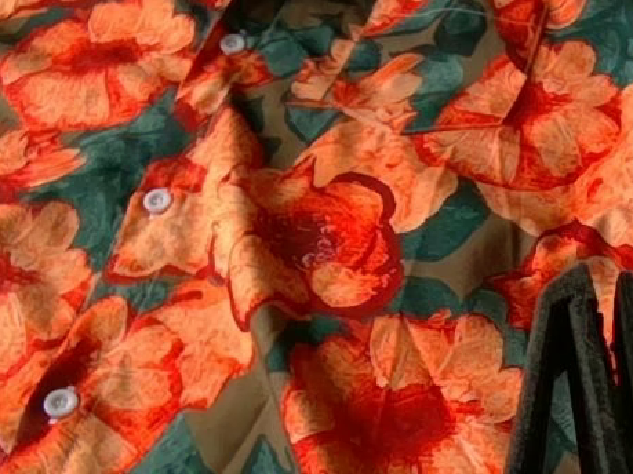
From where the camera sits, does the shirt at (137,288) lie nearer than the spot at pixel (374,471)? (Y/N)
N
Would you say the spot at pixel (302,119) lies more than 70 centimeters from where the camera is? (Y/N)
N
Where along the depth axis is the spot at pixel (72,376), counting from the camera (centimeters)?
Approximately 39.1 centimeters.
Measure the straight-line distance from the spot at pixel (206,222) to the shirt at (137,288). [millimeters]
That's roughly 42 millimeters.
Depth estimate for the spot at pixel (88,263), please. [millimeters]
Around 434 millimeters.
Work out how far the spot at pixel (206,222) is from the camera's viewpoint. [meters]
Maybe 0.428 meters.
